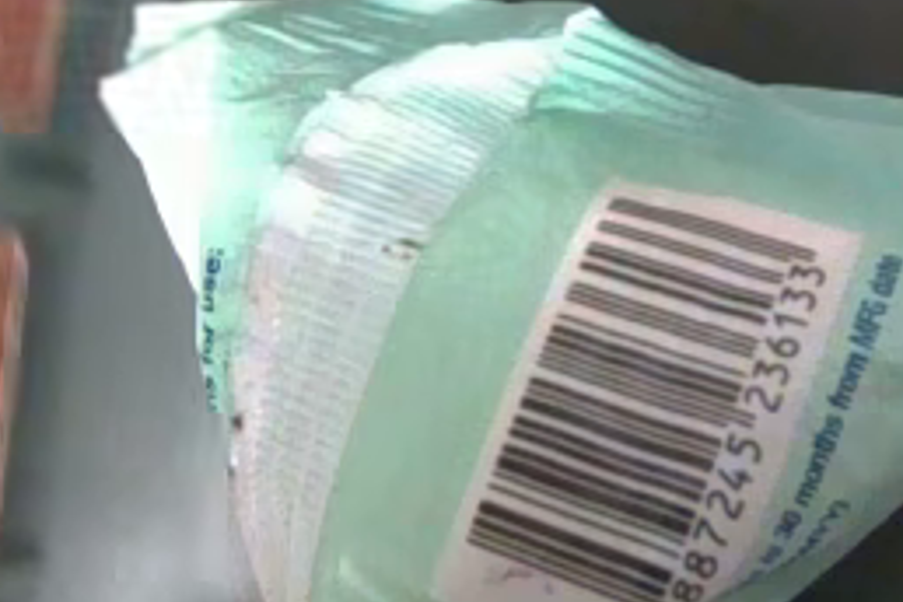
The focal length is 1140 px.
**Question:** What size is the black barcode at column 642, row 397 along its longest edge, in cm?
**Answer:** 2.4cm.

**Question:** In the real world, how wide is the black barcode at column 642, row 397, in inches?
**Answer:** 0.6in.

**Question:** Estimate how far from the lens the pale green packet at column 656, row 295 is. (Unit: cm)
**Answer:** 7.0cm.

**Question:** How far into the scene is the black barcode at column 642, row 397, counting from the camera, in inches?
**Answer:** 2.7in.

